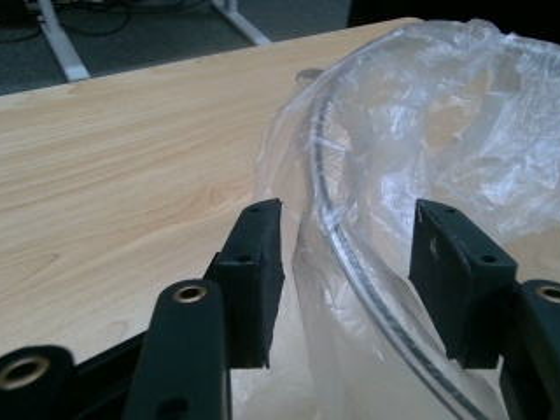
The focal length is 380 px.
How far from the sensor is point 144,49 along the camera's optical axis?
159.0 cm

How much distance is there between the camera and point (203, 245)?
10.10 inches

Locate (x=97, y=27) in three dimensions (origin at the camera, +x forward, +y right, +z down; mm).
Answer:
(1654, -766, -770)

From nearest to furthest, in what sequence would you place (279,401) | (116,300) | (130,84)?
(279,401)
(116,300)
(130,84)

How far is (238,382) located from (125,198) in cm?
14.9

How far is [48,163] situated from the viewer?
287mm

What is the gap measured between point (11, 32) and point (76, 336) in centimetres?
179.5

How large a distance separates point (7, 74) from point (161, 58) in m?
0.519

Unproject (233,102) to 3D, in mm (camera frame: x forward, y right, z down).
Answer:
(359, -43, -101)

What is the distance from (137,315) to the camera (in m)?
0.222

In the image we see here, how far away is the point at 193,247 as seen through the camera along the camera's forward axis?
0.837 feet

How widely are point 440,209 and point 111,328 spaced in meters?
0.200

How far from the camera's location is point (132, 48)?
1585mm

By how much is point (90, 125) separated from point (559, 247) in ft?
1.072

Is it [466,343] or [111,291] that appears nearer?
[466,343]

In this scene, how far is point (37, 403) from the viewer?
58 mm

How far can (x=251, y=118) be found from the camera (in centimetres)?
34.7

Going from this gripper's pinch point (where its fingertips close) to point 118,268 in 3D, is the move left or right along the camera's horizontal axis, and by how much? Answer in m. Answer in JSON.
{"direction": "left", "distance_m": 0.117}

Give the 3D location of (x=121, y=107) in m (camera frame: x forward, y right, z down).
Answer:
(0.336, -0.135, -0.088)

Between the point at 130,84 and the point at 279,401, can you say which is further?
the point at 130,84

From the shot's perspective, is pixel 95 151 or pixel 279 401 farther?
pixel 95 151

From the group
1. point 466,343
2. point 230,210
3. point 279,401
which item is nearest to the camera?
point 466,343

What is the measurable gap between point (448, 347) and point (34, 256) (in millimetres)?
248

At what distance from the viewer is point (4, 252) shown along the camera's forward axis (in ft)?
0.782

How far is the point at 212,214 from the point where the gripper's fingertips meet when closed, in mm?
175

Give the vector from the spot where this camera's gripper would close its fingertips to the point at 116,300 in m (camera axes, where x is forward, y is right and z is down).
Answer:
(0.115, -0.113, 0.045)

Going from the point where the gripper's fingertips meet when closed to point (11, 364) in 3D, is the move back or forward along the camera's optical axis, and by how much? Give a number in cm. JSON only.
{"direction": "back", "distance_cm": 4.7}
